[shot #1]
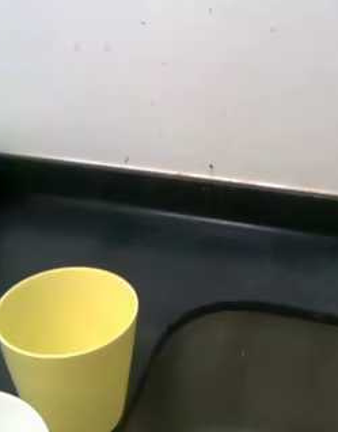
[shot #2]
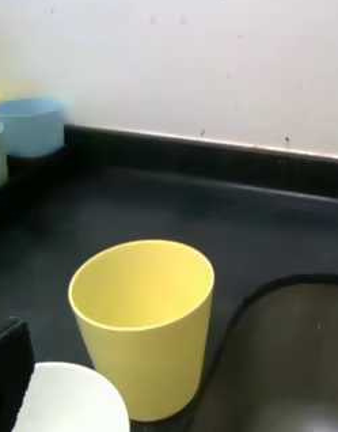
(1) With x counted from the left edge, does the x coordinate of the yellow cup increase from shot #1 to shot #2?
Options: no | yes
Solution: yes
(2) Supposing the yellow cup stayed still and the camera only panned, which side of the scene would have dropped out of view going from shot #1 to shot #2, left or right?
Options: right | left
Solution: right
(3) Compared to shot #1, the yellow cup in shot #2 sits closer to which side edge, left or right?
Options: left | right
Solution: right
